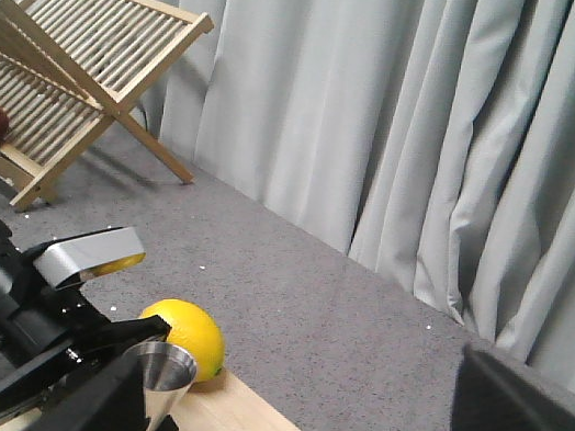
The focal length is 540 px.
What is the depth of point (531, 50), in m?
0.57
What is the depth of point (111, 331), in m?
0.38
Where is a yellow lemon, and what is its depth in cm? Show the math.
Location: (195, 332)
Opposite edges: (161, 301), (220, 369)
Size in the image = sqrt((220 - 161)^2 + (369 - 301)^2) = 90 px
True size: about 8.0 cm
Depth = focal length * true size / size in the image = 540 * 8.0 / 90 = 48.0 cm
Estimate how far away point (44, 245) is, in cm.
33.4
